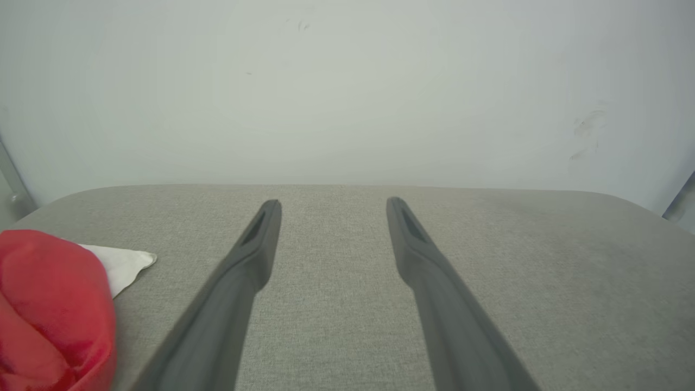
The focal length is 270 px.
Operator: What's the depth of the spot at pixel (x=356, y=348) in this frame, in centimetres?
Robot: It's 20.7 cm away.
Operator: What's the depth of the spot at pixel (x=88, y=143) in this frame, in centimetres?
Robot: It's 55.5 cm away.
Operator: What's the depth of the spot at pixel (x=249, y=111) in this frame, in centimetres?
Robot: It's 55.9 cm away.
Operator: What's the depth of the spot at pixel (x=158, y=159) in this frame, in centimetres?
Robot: It's 58.8 cm away.
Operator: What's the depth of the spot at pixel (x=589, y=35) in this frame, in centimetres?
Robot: It's 55.7 cm away.
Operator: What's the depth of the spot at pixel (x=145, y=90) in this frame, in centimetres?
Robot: It's 51.9 cm away.
